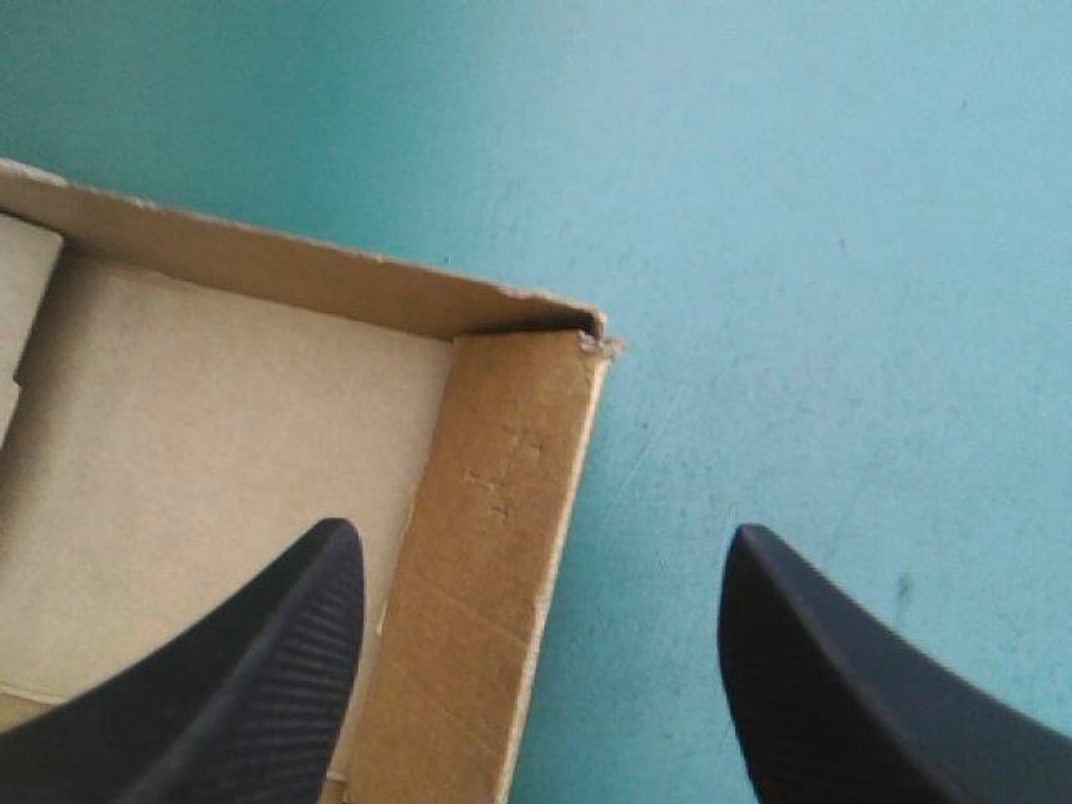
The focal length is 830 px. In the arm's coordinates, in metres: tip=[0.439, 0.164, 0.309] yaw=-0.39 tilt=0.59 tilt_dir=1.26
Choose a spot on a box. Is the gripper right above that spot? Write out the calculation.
Box: at (231, 384)
Spot straight below the gripper: (556, 567)
Gap right in the picture ≈ -0.134 m
Gap up in the picture ≈ 0.068 m
Picture right, in the arm's axes = (cos(yaw), sin(yaw)) = (cos(-0.39), sin(-0.39)) = (0.925, -0.380)
Picture up, in the arm's axes = (-sin(yaw), cos(yaw)) = (0.380, 0.925)
Move = gap right × picture right + gap up × picture up = -0.134 × (0.925, -0.380) + 0.068 × (0.380, 0.925) = (-0.098, 0.114) m
Goal = tip + move = (0.439, 0.164) + (-0.098, 0.114) = (0.341, 0.278) m
Distance to move = √((-0.098)² + 0.114²) = 0.150 m
Lined up (within 0.02 m)? 0.150 ≥ 0.02, so no
